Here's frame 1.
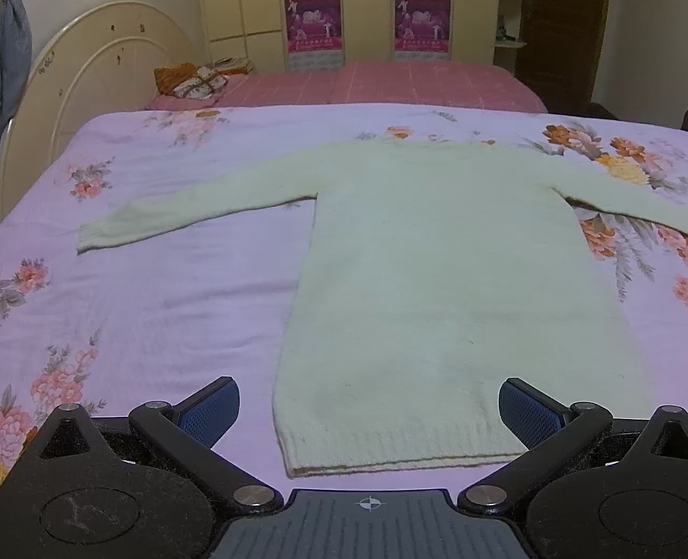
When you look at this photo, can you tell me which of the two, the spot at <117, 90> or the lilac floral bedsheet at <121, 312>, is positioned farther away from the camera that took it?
spot at <117, 90>
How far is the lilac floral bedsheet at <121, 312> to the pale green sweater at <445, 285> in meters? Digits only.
0.382
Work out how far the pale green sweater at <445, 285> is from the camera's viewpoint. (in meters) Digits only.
0.428
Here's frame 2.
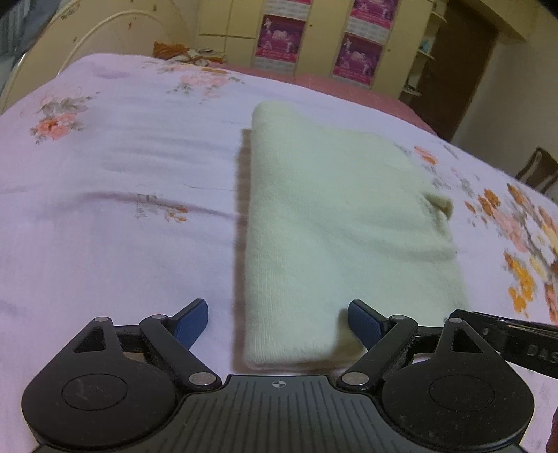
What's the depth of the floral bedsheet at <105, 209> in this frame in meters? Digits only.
0.178
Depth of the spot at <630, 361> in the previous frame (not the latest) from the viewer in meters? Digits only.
0.329
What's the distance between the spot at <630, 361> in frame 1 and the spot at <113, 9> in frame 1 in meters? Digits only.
2.156
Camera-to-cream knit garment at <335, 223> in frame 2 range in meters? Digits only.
0.176
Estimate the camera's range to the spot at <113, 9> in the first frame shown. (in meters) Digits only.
1.294
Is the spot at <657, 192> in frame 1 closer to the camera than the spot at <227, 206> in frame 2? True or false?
false
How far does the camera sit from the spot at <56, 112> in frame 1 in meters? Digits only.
1.116
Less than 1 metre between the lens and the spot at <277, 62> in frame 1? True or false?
false
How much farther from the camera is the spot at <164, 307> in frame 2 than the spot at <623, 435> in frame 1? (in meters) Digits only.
0.070
